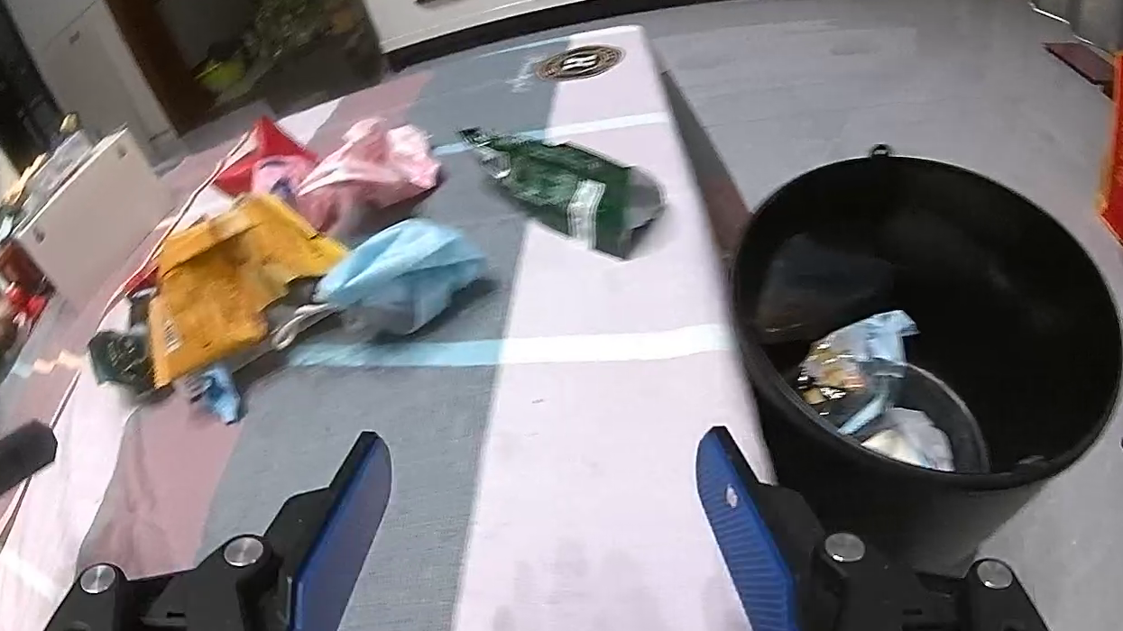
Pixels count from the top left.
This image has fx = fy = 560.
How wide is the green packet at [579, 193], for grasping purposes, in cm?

Something like 5 centimetres.

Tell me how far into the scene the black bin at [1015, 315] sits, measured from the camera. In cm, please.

The depth is 26 centimetres.

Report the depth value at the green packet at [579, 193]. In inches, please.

Its depth is about 12 inches.

